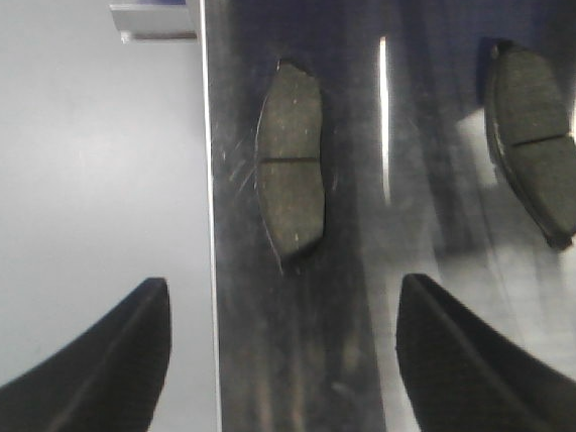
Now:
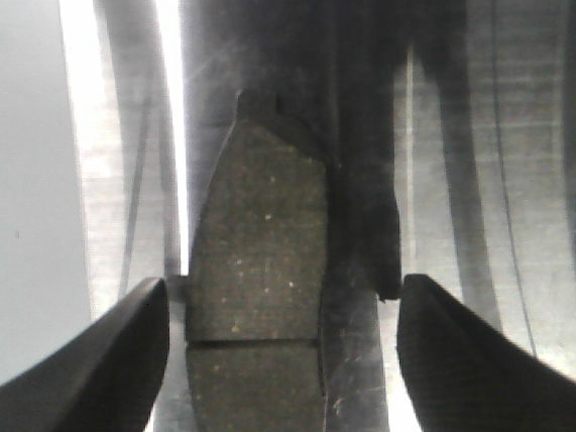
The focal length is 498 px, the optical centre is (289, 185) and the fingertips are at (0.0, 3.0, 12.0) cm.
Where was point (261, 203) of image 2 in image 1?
[291, 95]
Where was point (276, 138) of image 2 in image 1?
[298, 69]
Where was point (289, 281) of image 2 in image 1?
[305, 130]
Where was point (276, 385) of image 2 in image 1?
[301, 179]
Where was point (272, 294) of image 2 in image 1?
[297, 136]
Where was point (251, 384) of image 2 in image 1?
[289, 179]
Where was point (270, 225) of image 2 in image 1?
[296, 105]
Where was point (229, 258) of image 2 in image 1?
[278, 120]
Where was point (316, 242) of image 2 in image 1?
[316, 112]
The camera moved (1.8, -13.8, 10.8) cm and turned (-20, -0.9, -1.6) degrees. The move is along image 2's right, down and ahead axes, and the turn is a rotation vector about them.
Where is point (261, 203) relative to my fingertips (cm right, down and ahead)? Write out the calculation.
In image 1: (291, 95)
Lens distortion: small
With the camera's turn undone = (291, 95) rotated by (20, 0.9, 1.6) degrees = (305, -105)
Disparity in y = -105 - 203 = -308 px
Pixels from centre = -105 - 185 = -290 px
Depth = (focal length * move down - pixels from centre * move ahead) / disparity = (498 * (-13.8) - (-290) * 10.8) / (-308) = (-6872.4 - (-3132)) / (-308) = -3740.4 / (-308) = 12.1 cm
Right of the camera = (x - centre x) * depth / focal length = (261 - 289) * 12.1 / 498 = -0.7 cm
Down from the camera = (y - centre y) * depth / focal length = (203 - 185) * 12.1 / 498 = 0.4 cm
From the fingertips = (right, down, depth) - fingertips = (-0.7, 0.4, 12.1) - (0.0, 3.0, 12.0) = (-0.7, -2.6, 0.1) cm
Between the fingers? no
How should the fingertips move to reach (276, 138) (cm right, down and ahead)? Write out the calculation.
In image 1: (298, 69)
Lens distortion: small
With the camera's turn undone = (298, 69) rotated by (20, 0.9, 1.6) degrees = (314, -139)
Disparity in y = -139 - 138 = -277 px
Pixels from centre = -139 - 185 = -324 px
Depth = (focal length * move down - pixels from centre * move ahead) / disparity = (498 * (-13.8) - (-324) * 10.8) / (-277) = (-6872.4 - (-3499.2)) / (-277) = -3373.2 / (-277) = 12.2 cm
Right of the camera = (x - centre x) * depth / focal length = (276 - 289) * 12.2 / 498 = -0.3 cm
Down from the camera = (y - centre y) * depth / focal length = (138 - 185) * 12.2 / 498 = -1.2 cm
From the fingertips = (right, down, depth) - fingertips = (-0.3, -1.2, 12.2) - (0.0, 3.0, 12.0) = (-0.3, -4.2, 0.2) cm
Between the fingers? no
